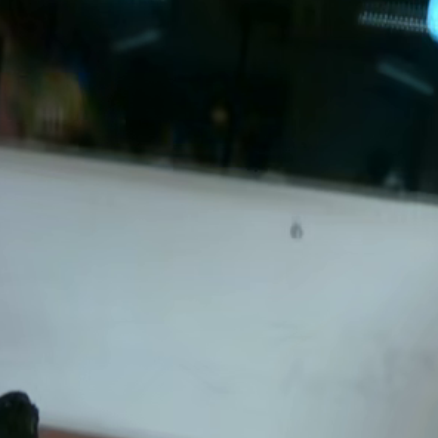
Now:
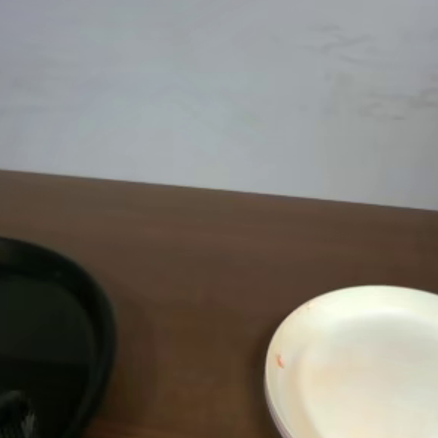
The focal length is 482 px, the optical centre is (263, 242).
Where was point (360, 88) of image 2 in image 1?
[308, 370]
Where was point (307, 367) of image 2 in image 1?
out of view
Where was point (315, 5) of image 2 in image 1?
[275, 304]
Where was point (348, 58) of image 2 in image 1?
[299, 346]
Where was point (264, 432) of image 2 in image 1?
out of view
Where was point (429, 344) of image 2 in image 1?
out of view
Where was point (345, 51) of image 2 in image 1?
[297, 340]
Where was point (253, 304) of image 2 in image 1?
out of view
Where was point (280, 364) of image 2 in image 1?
out of view
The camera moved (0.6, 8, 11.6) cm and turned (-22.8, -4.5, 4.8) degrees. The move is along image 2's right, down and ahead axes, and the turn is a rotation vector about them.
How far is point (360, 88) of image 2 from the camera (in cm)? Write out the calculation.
Same point in image 1: (308, 370)
Lens distortion: small
With the camera's turn undone = (308, 370) rotated by (22.8, 4.5, -4.8) degrees = (348, 170)
Disparity in y = 170 - 88 = 82 px
Pixels from centre = 170 - 242 = -72 px
Depth = (focal length * move down - pixels from centre * move ahead) / disparity = (482 * 8 - (-72) * 11.6) / 82 = (3856 - (-835.2)) / 82 = 4691.2 / 82 = 57.2 cm
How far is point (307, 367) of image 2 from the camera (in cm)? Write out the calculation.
Same point in image 1: out of view, so can't triangulate
Depth by eye: about 33.7 cm
